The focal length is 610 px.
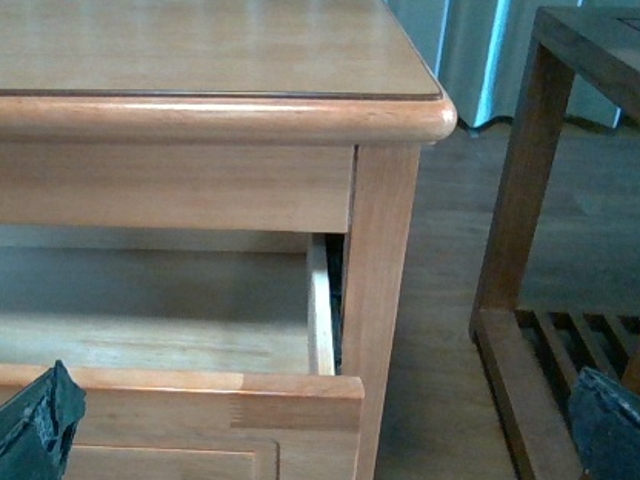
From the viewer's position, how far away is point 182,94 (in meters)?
0.337

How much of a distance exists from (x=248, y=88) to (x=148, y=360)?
0.709ft

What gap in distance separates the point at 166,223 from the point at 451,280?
771 mm

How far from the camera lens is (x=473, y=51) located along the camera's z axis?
164.2 cm

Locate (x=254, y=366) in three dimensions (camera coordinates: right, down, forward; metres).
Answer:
(-0.047, 0.092, 0.440)

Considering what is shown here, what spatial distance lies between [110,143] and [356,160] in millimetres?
145

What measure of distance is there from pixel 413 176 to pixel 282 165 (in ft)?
0.255

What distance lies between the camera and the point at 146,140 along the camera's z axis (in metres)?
0.346

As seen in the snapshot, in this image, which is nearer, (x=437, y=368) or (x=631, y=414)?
(x=631, y=414)

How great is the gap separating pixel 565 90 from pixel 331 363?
1.733 ft

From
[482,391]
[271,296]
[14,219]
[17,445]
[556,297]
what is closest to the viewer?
[17,445]

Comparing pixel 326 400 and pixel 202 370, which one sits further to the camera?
pixel 202 370

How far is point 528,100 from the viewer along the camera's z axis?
0.742 metres

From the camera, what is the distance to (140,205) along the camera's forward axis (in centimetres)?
37.5

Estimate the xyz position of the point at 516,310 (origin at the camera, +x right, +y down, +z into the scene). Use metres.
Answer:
(0.280, 0.101, 0.911)

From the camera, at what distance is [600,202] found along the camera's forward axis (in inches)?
54.53

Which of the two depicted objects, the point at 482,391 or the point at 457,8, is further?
the point at 457,8

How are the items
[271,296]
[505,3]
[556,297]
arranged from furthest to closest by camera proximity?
[505,3], [556,297], [271,296]

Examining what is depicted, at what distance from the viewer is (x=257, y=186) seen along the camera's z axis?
37.0 centimetres

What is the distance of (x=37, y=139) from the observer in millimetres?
345

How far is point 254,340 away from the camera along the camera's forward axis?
0.464 metres

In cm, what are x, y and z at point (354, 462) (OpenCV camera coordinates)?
(1.7, 10.8, 30.0)

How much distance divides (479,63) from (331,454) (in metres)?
1.526
